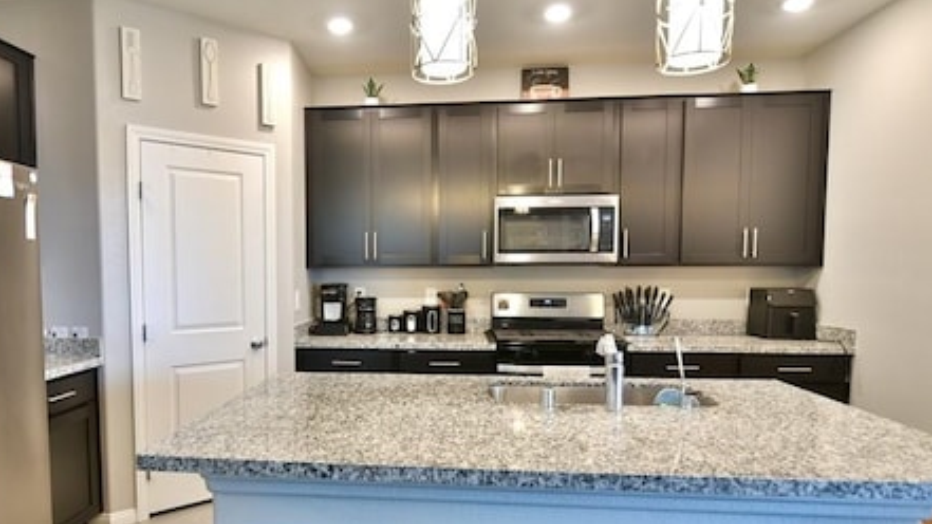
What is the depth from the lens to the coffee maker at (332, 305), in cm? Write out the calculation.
Opposite edges: (329, 283), (329, 335)
Physical size parallel to the image plane: about 35.1 cm
Size in pixels = 335 - 283 = 52 px
Focal length: about 620 px
Depth = focal length * physical size / size in pixels = 620 * 35.1 / 52 = 418.5 cm
